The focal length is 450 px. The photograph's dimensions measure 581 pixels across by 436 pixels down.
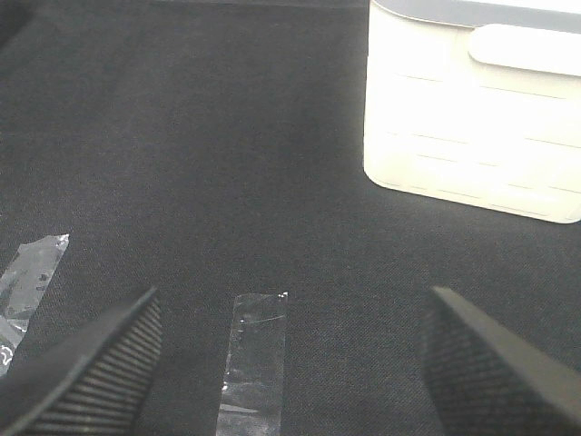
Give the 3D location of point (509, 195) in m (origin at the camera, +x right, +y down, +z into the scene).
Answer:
(0.200, -0.006, 0.418)

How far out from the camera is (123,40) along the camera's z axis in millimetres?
639

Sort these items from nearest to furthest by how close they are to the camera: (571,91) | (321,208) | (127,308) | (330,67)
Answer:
(127,308)
(571,91)
(321,208)
(330,67)

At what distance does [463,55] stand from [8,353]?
16.22 inches

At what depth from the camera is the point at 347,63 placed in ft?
1.959

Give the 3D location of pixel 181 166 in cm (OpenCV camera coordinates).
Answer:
(-11.7, -3.8, 48.7)

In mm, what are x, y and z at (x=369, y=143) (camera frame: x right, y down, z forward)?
(76, -57, 436)

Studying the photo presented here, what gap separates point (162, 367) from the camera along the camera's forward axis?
1.163 feet

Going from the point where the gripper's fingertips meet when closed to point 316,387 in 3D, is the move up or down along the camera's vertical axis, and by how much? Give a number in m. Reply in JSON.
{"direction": "down", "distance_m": 0.108}

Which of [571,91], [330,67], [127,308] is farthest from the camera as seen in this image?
[330,67]

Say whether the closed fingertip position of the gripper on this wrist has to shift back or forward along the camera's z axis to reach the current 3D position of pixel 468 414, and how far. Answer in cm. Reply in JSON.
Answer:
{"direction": "back", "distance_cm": 2.5}

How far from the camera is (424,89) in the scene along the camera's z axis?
1.157 ft

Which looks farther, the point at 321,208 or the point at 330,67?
the point at 330,67

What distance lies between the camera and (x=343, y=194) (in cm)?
45.9

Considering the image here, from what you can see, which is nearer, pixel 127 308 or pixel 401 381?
pixel 127 308

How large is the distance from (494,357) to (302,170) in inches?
15.82

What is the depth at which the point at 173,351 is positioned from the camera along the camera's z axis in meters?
0.362

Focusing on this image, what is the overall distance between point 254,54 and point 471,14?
36.3 cm

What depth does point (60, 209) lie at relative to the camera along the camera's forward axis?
0.454 metres

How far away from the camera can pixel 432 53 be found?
12.81 inches

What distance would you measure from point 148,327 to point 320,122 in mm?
441

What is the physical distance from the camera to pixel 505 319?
0.373 metres

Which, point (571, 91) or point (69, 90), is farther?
point (69, 90)

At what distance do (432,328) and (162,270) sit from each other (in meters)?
0.333

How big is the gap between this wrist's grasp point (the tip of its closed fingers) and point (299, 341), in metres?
0.258

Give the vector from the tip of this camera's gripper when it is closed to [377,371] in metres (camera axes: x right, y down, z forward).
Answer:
(0.066, 0.098, 0.229)

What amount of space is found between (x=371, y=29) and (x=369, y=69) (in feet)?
0.124
